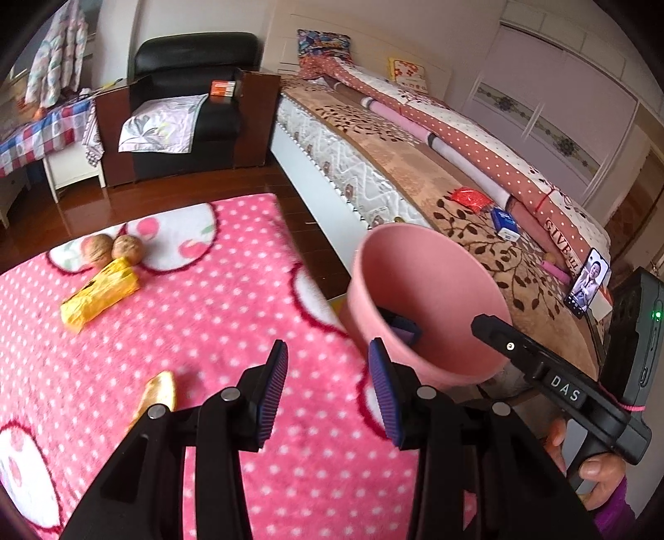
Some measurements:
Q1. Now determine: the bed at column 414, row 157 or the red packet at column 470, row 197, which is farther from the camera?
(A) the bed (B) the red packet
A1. A

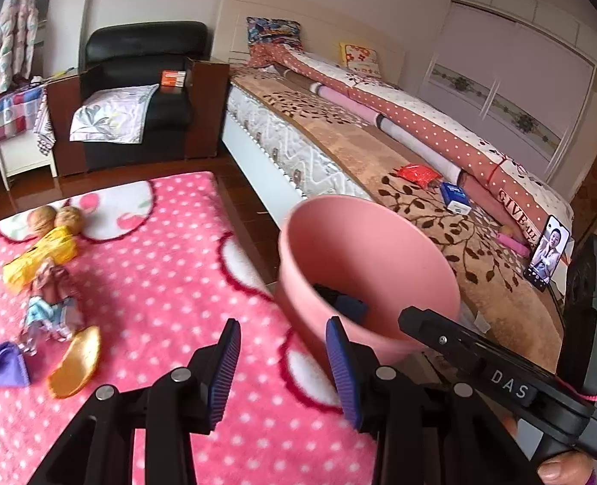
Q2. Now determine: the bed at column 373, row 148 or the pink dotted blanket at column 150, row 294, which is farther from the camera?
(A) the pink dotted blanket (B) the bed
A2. B

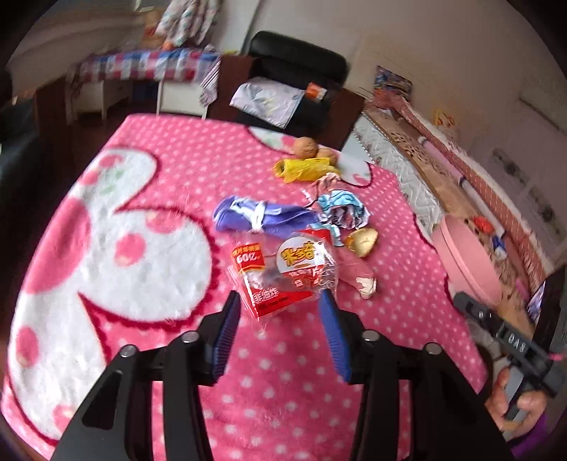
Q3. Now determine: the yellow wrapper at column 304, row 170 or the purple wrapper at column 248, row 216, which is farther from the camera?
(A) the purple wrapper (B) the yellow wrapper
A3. B

